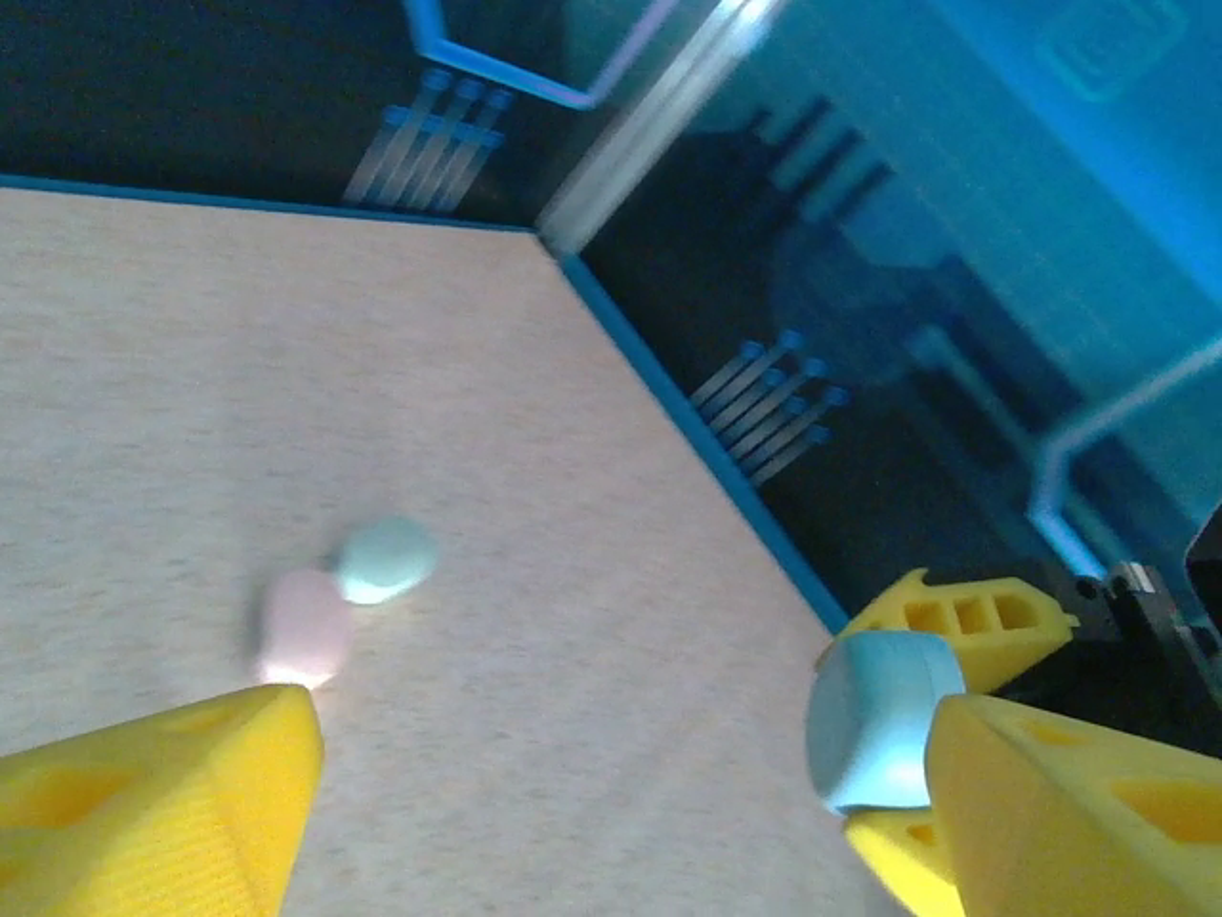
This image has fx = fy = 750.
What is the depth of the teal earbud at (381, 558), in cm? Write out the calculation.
Real size: about 4.3 cm
Edges: (363, 526), (402, 594)
Apparent size = sqrt((402 - 363)^2 + (594 - 526)^2) = 78 px
Distance from the camera = focal length * real size / apparent size = 750 * 4.3 / 78 = 41.3 cm
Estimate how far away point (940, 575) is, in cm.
21.3
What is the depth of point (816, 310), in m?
0.73
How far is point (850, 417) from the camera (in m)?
0.73
